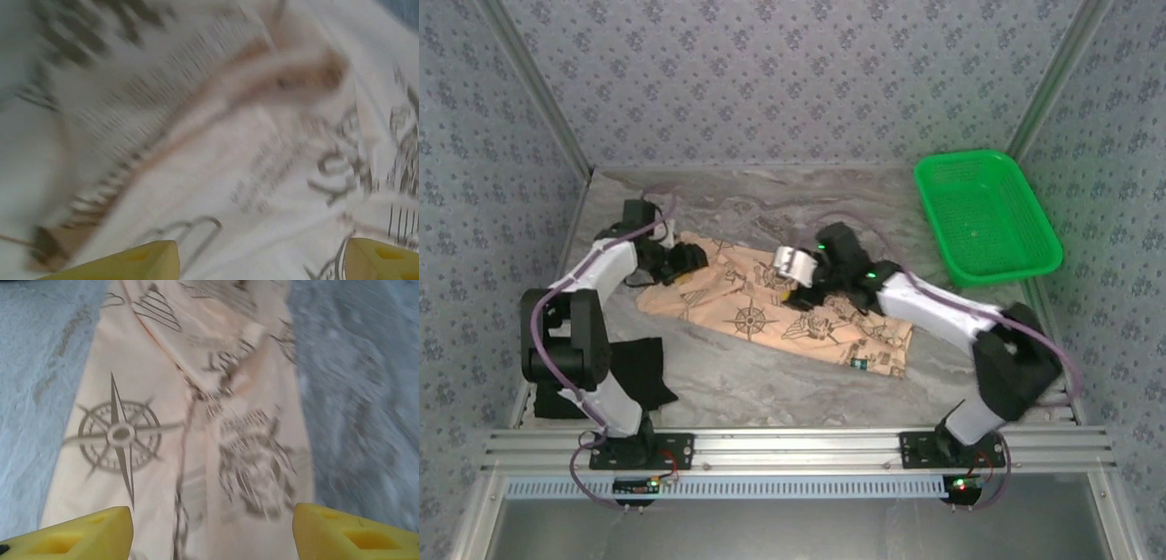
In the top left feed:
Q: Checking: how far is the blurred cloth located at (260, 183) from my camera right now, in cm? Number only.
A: 15.5
